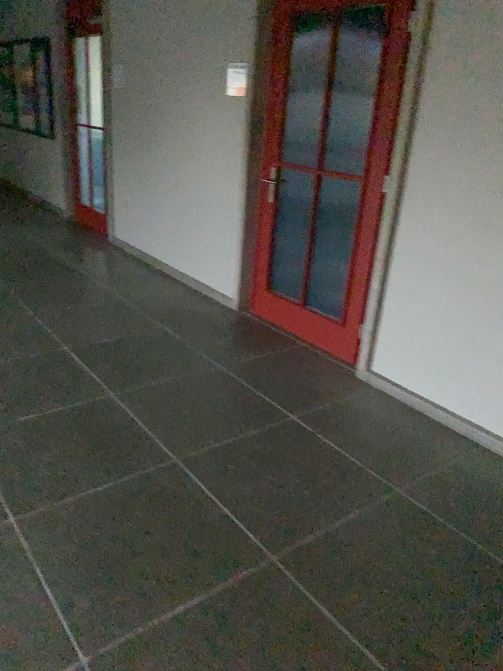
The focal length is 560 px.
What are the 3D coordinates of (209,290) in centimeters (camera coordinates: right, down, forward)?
(-33, -30, 449)

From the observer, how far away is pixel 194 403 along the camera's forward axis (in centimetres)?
289

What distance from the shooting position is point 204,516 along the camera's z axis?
2.13 m

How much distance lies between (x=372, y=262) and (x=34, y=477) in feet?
6.55

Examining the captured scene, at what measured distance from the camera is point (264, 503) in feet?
7.27

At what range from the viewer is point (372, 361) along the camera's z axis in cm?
324

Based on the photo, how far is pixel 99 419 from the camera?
8.82ft

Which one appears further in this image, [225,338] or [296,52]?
[296,52]

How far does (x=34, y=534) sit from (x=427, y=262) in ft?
7.07

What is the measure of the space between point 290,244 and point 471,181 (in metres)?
1.42

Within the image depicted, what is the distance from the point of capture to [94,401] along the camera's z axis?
2.84 m

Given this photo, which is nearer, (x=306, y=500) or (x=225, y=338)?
(x=306, y=500)

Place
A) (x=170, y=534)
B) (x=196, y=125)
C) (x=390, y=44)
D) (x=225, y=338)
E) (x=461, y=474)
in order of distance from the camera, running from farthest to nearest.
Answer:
(x=196, y=125) > (x=225, y=338) > (x=390, y=44) > (x=461, y=474) > (x=170, y=534)

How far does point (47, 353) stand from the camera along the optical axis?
10.8 feet

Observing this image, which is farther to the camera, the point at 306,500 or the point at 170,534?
the point at 306,500

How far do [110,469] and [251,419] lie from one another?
0.76 meters

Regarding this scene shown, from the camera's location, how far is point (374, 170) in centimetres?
291

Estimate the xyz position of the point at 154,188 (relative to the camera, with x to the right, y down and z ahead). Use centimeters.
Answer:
(-85, -123, 493)

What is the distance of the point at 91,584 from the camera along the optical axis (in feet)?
5.82

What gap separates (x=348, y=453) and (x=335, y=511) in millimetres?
423

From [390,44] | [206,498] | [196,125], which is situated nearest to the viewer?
[206,498]

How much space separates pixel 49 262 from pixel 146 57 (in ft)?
6.41

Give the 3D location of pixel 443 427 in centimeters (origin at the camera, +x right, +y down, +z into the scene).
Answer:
(98, 50, 283)
